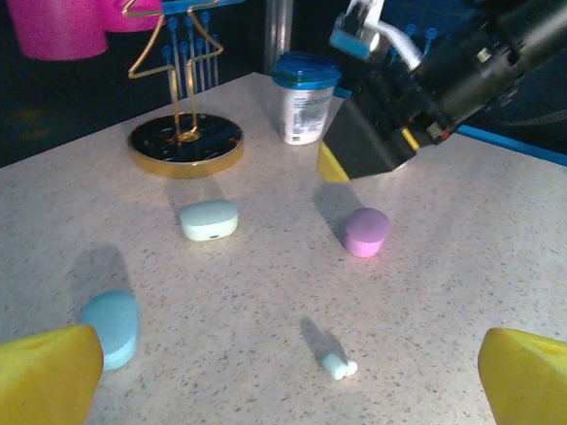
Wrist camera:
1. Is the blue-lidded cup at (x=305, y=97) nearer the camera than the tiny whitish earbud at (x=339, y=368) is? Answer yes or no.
No.
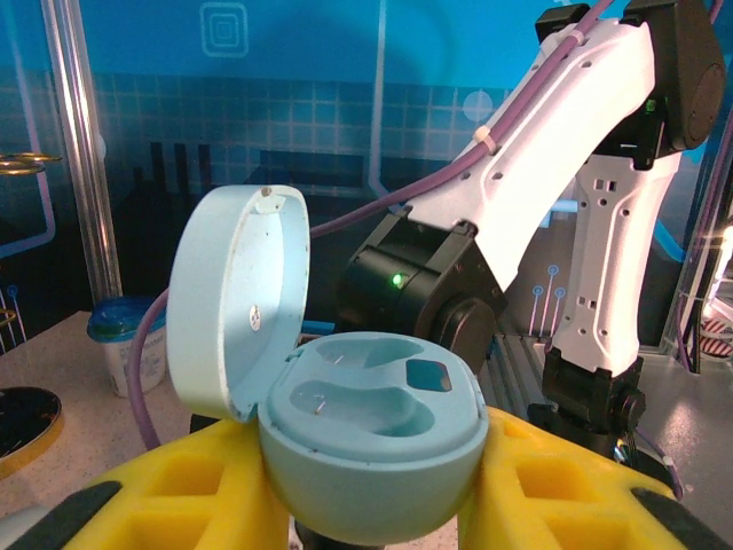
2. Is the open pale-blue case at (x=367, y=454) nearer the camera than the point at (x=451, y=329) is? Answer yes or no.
Yes.
